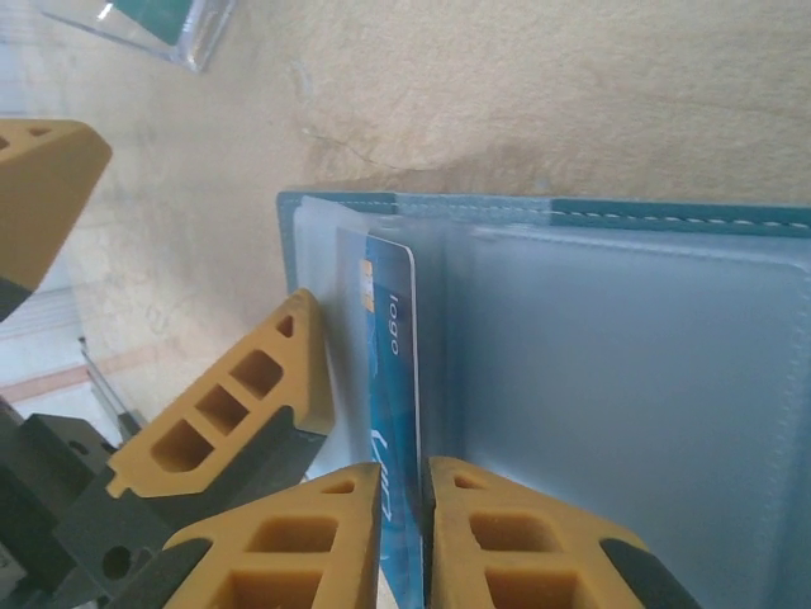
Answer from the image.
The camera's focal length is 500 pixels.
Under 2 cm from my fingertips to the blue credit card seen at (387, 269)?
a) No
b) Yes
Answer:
a
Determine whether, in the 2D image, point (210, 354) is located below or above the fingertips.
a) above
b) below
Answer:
a
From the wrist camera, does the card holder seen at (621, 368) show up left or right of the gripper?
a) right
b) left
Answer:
a
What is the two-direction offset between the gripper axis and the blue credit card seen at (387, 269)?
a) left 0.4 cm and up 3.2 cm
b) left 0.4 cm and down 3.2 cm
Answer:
a
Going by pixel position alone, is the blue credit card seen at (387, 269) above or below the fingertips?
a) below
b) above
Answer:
b
